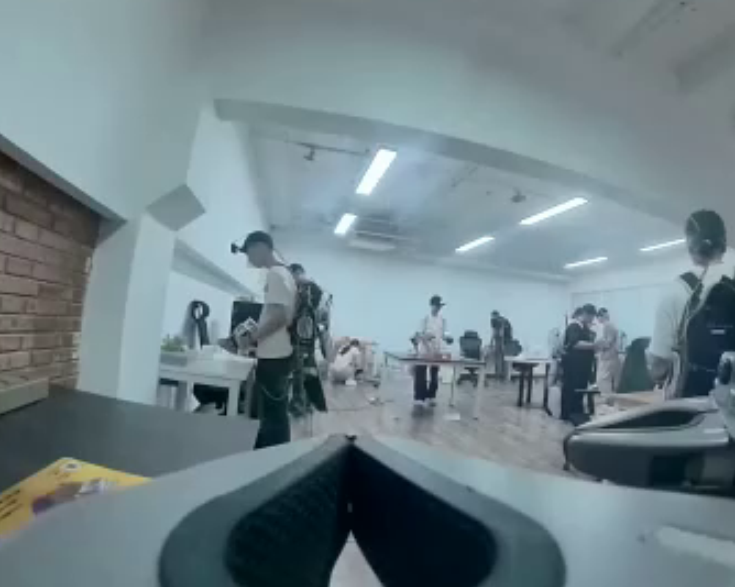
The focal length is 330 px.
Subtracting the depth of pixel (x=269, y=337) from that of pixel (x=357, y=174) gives one hundred ninety-one centimetres.
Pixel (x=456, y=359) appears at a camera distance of four hundred seventy-eight centimetres.
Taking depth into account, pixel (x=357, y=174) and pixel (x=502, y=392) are four hundred forty-four centimetres apart.
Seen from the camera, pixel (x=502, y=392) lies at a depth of five hundred sixty-four centimetres.
